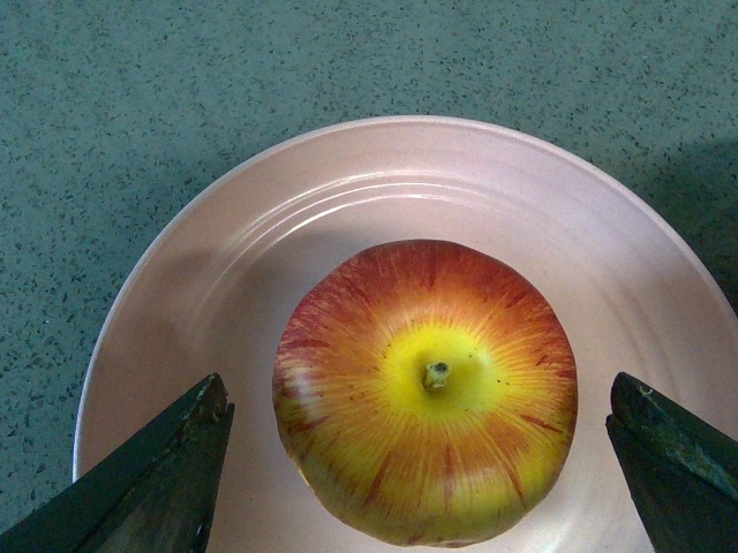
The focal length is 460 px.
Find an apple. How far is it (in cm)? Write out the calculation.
Pixel: (423, 385)
Opposite edges: (272, 385), (576, 399)
Apparent size = √((576 - 272)² + (399 - 385)²) = 304 px
Real size ≈ 6.6 cm
Distance from the camera = focal length × real size / apparent size = 460 × 6.6 / 304 = 10.0 cm
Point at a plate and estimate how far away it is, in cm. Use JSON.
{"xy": [211, 294], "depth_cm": 16.2}
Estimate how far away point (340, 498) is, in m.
0.09
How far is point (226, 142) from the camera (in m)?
0.20
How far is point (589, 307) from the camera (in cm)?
16.3
